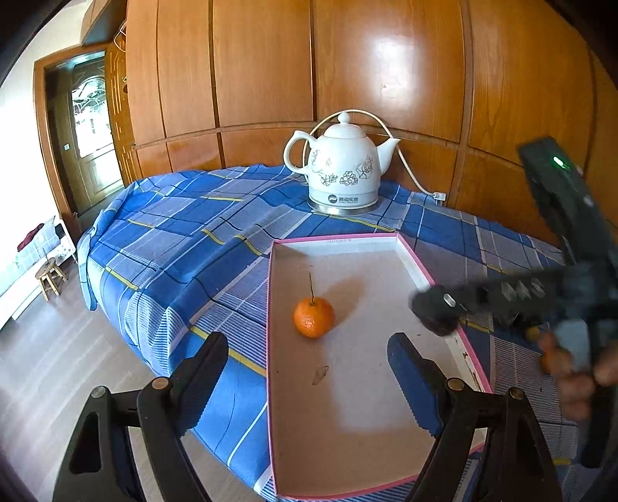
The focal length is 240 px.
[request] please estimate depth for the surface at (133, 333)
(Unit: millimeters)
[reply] Maybe 277 mm.
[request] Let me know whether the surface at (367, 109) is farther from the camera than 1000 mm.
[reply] no
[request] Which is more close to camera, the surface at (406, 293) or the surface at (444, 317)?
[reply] Pretty sure it's the surface at (444, 317).
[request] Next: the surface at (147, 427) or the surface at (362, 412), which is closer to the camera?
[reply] The nearer one is the surface at (147, 427).
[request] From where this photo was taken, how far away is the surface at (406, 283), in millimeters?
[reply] It's 292 mm away.
